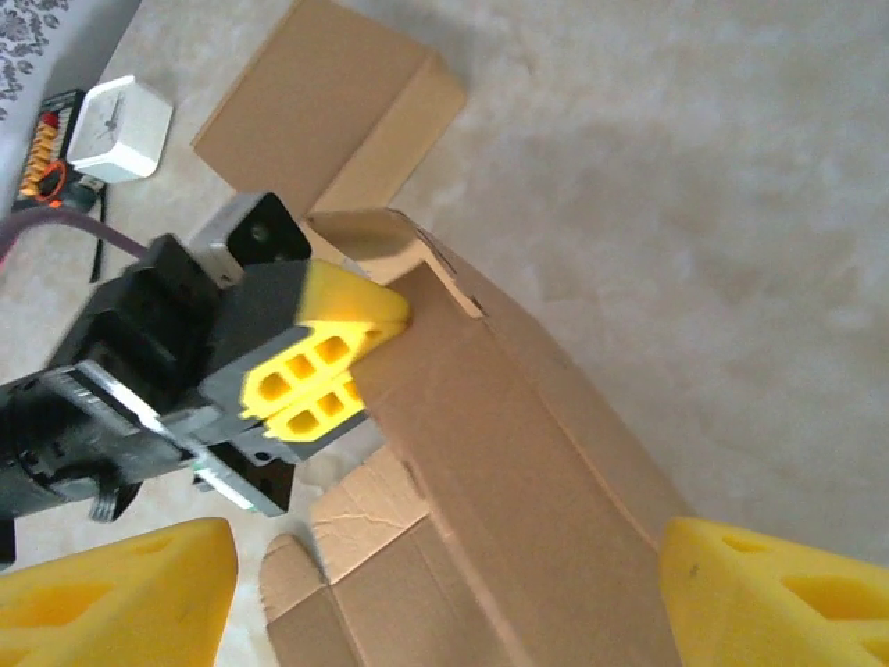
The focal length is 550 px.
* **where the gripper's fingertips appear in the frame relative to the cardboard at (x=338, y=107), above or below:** Below
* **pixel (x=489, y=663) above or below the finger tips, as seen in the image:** Below
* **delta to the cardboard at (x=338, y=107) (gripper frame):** Left 7.0 centimeters, then up 5.4 centimeters, then forward 32.6 centimeters
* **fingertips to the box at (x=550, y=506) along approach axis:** 4.4 centimeters
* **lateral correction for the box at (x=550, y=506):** Right
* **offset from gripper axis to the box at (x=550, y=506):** Right 2.8 centimeters, then down 3.2 centimeters
